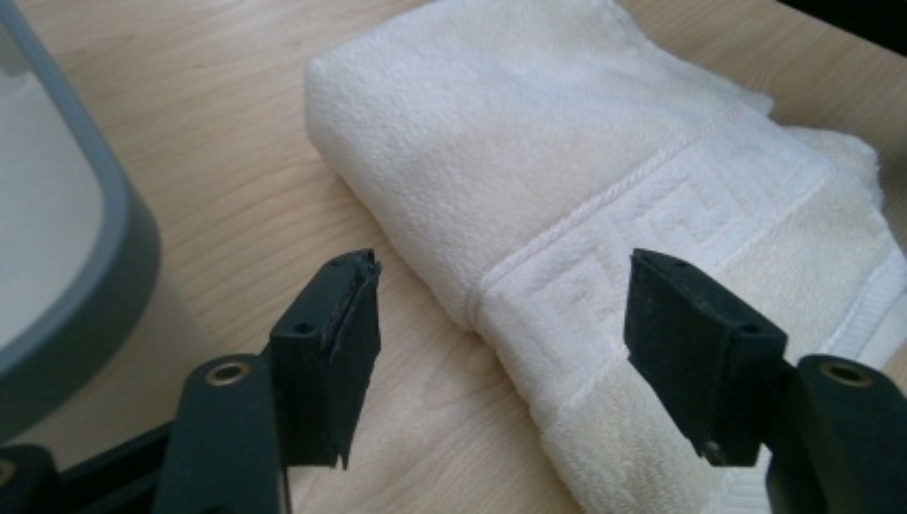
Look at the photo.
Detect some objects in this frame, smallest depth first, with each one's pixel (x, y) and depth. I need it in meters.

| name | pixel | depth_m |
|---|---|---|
| white plastic container | [99, 348] | 0.083 |
| white towel | [516, 155] | 0.161 |

